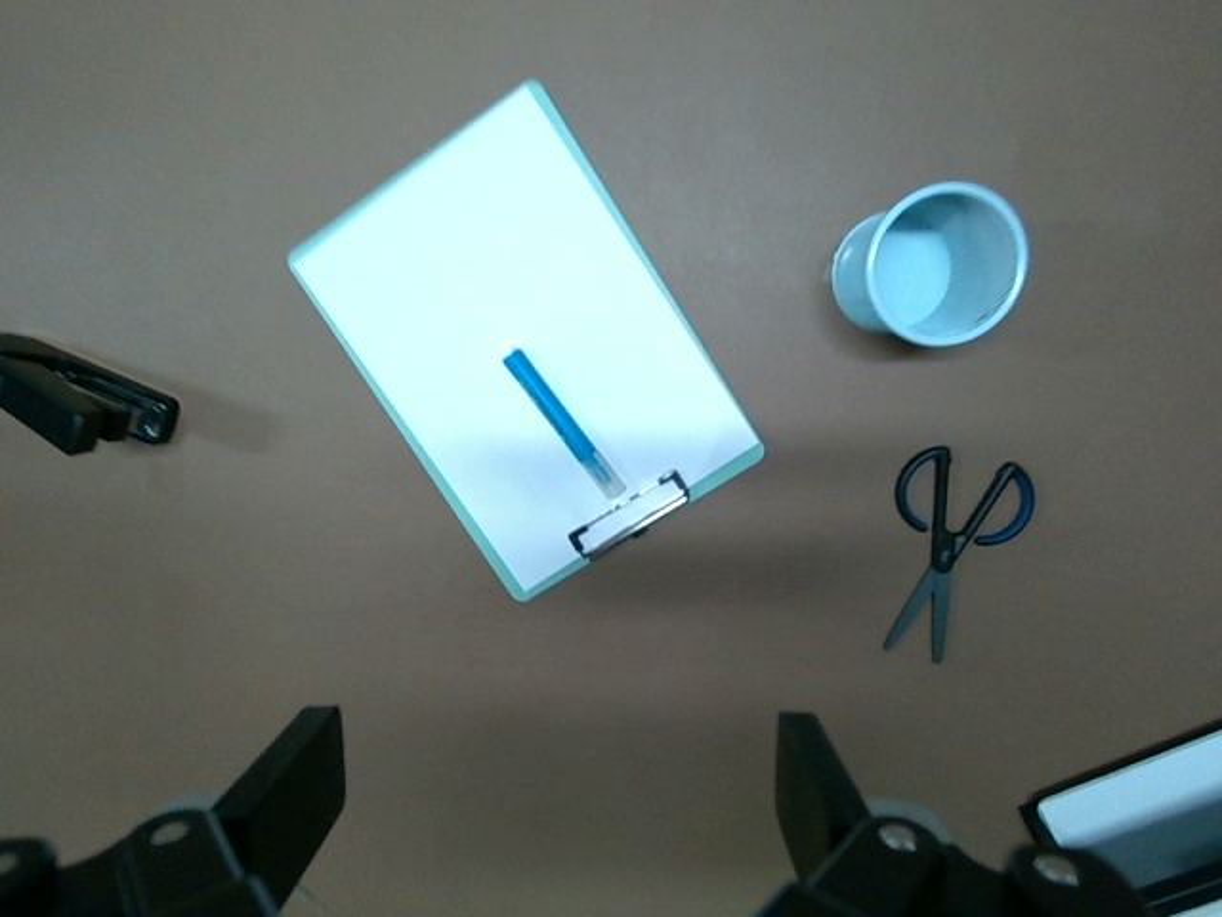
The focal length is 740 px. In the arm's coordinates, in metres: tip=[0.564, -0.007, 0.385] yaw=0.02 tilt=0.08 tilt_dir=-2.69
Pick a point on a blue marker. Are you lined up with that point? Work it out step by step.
Blue marker: pixel (520, 363)
Going straight down, the gripper lands at: (634, 464)
Error right in the image ≈ -0.080 m
Error up in the image ≈ 0.075 m
Image right, in the arm's axes = (cos(yaw), sin(yaw)) = (cos(0.02), sin(0.02)) = (1.000, 0.020)
Image up, in the arm's axes = (-sin(yaw), cos(yaw)) = (-0.020, 1.000)
Move = error right * image right + error up * image up = -0.080 * (1.000, 0.020) + 0.075 * (-0.020, 1.000) = (-0.082, 0.073) m
New position = tip + move = (0.564, -0.007) + (-0.082, 0.073) = (0.482, 0.066) m
Length of the move = sqrt((-0.082)^2 + 0.073^2) = 0.110 m
Lined up (within 0.02 m)? 0.110 >= 0.02, so no
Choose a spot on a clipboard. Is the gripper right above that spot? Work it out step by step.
Clipboard: pixel (493, 249)
Going straight down, the gripper lands at: (634, 464)
Error right in the image ≈ -0.099 m
Error up in the image ≈ 0.156 m
Image right, in the arm's axes = (cos(yaw), sin(yaw)) = (cos(0.02), sin(0.02)) = (1.000, 0.020)
Image up, in the arm's axes = (-sin(yaw), cos(yaw)) = (-0.020, 1.000)
Move = error right * image right + error up * image up = -0.099 * (1.000, 0.020) + 0.156 * (-0.020, 1.000) = (-0.102, 0.154) m
New position = tip + move = (0.564, -0.007) + (-0.102, 0.154) = (0.462, 0.147) m
Length of the move = sqrt((-0.102)^2 + 0.154^2) = 0.185 m
Lined up (within 0.02 m)? 0.185 >= 0.02, so no
